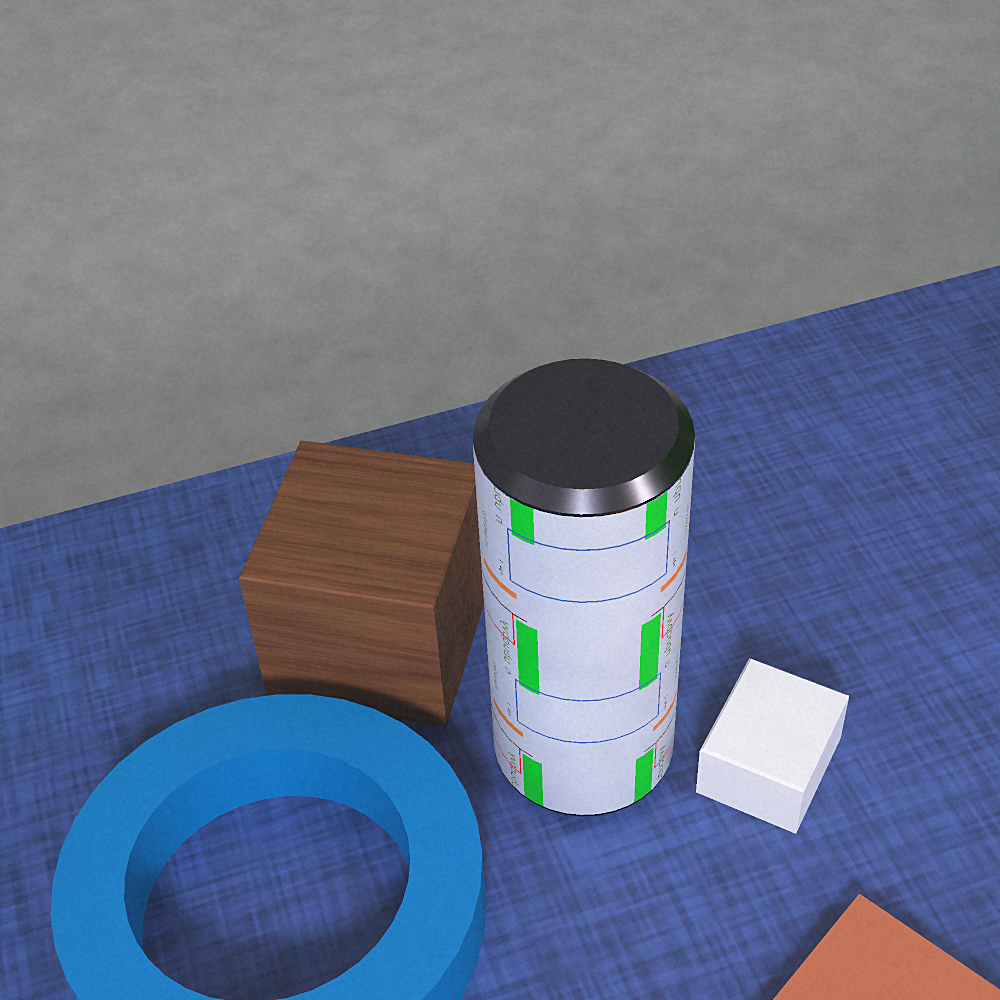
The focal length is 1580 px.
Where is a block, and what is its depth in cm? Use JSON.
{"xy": [771, 744], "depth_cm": 44.3}
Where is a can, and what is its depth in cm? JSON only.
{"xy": [583, 578], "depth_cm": 37.5}
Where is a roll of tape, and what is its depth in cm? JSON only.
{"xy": [254, 769], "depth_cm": 45.2}
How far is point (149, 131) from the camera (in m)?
2.374
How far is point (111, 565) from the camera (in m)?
0.529
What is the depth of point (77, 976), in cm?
40.1
